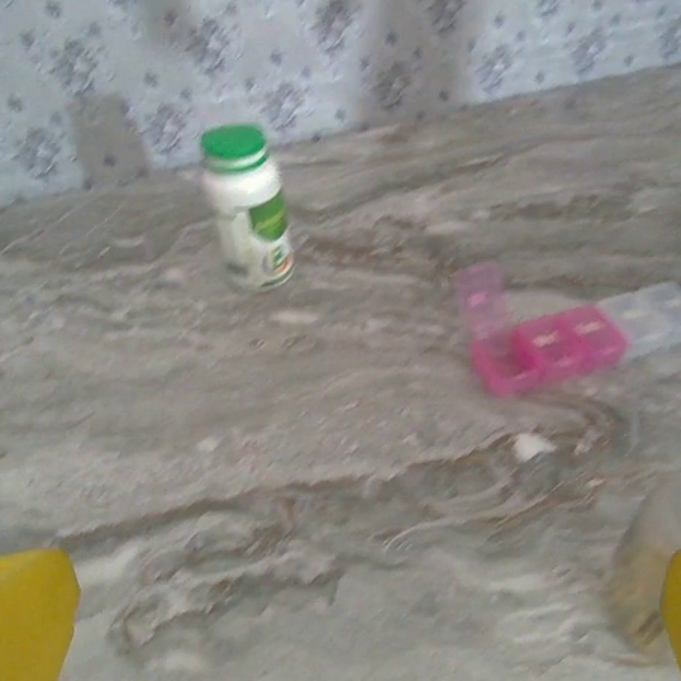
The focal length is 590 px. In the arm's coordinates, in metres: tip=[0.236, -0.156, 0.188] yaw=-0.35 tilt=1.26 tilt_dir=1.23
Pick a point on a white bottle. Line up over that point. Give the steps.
White bottle: at (241, 176)
Going straight down, the gripper lands: below the image
Error right in the image ≈ -0.081 m
Error up in the image ≈ 0.300 m
Image right, in the arm's axes = (cos(yaw), sin(yaw)) = (cos(-0.35), sin(-0.35)) = (0.939, -0.343)
Image up, in the arm's axes = (-sin(yaw), cos(yaw)) = (0.343, 0.939)
Move = error right × image right + error up × image up = -0.081 × (0.939, -0.343) + 0.300 × (0.343, 0.939) = (0.027, 0.309) m
Target = tip + move = (0.236, -0.156) + (0.027, 0.309) = (0.263, 0.153) m
Distance to move = √(0.027² + 0.309²) = 0.310 m
Already lined up (within 0.02 m)? 0.310 ≥ 0.02, so no
